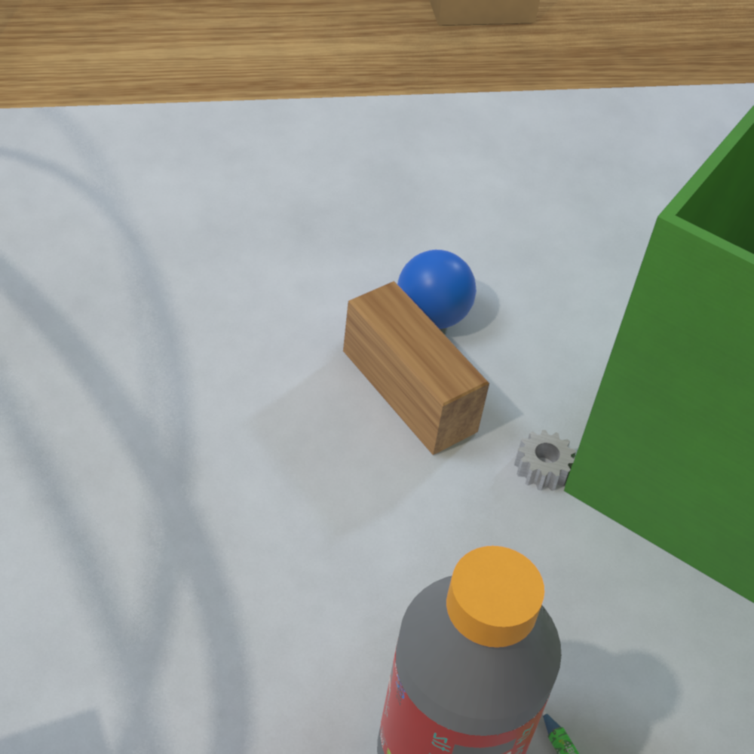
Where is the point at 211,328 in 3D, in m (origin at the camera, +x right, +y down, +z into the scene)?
(-0.083, -0.024, 0.633)

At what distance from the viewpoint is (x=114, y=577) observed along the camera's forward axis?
53.6 centimetres

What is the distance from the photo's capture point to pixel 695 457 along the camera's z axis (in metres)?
0.522

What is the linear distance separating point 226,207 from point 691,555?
309 millimetres

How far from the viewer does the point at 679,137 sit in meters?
0.768

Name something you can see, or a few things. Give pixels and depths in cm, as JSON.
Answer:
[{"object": "ball", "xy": [439, 286], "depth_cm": 61.7}, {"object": "gear", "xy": [540, 468], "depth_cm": 57.9}]

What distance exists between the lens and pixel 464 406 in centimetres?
57.7

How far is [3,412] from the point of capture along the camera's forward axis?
0.587m

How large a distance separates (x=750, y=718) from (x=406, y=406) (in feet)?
0.664

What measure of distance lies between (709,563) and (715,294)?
5.79 inches

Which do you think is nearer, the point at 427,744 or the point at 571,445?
the point at 427,744

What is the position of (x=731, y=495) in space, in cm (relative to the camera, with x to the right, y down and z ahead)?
(14.6, 4.9, 52.3)

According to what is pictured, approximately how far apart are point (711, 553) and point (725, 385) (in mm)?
98

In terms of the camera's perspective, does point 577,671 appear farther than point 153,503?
No

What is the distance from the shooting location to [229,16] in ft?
6.230

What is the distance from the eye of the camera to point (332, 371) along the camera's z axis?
622 mm

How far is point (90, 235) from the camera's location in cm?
66.8

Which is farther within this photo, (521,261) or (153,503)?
(521,261)
